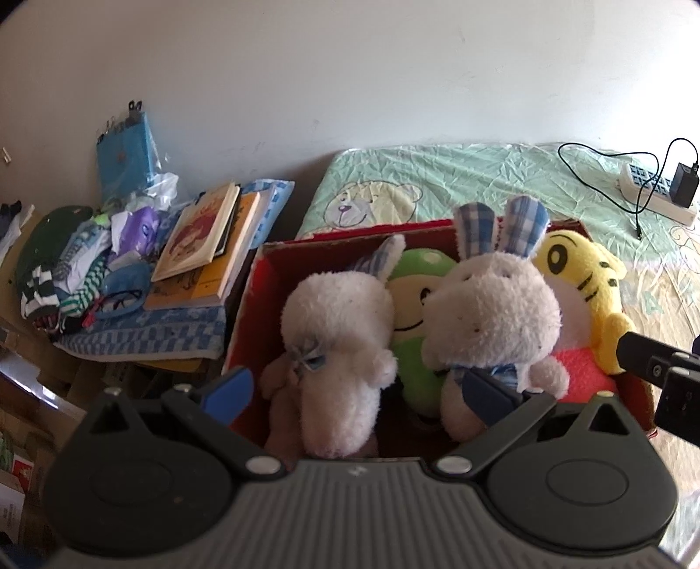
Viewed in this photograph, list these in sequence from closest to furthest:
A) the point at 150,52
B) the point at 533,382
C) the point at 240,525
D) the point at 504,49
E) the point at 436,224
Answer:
1. the point at 240,525
2. the point at 533,382
3. the point at 436,224
4. the point at 504,49
5. the point at 150,52

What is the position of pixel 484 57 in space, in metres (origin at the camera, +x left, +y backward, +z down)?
(-0.211, -0.426, -0.400)

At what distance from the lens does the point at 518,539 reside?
0.121 feet

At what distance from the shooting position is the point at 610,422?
69mm

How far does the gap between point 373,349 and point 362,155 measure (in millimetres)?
517

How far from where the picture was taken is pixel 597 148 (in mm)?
492

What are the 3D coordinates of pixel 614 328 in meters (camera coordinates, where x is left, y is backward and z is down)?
(-0.156, -0.155, 0.023)

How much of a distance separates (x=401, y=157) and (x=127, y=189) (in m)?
0.661

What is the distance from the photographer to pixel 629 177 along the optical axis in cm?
38.8

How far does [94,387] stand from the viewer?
0.914m

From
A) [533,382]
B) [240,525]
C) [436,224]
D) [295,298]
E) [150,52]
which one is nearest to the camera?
[240,525]

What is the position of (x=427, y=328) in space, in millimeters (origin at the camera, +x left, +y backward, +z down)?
(-38, -187, 22)

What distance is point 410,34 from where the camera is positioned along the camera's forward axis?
16.47 inches

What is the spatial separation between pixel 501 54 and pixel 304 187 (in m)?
0.511

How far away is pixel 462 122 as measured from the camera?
538mm

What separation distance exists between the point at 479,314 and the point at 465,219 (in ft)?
0.289

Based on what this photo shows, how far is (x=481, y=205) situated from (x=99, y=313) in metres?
0.675

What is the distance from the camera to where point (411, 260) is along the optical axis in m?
0.245

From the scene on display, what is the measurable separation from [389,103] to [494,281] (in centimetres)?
51.1

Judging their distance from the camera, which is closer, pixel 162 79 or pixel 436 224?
pixel 436 224

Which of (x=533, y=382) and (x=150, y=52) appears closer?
(x=533, y=382)

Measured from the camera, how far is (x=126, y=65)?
0.459m

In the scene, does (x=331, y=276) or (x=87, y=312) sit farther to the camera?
(x=87, y=312)
